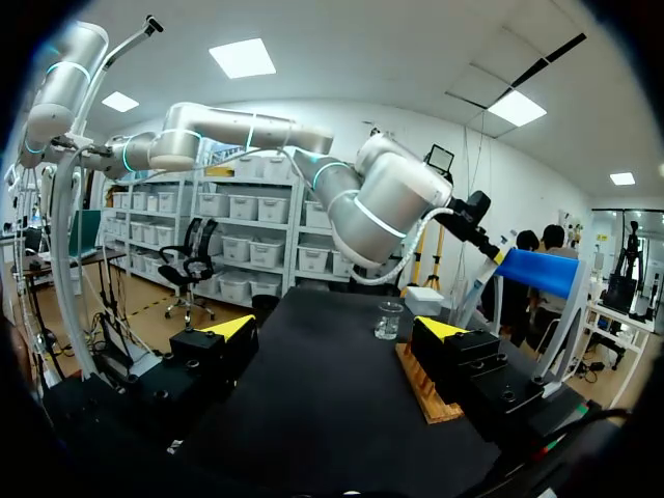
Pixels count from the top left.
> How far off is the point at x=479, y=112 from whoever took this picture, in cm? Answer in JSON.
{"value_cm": 190.0}
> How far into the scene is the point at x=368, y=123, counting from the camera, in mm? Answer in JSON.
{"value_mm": 2404}
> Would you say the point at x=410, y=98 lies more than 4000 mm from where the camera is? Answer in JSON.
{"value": false}
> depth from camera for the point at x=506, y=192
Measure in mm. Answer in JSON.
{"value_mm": 2441}
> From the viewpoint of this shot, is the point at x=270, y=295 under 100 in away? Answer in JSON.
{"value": true}
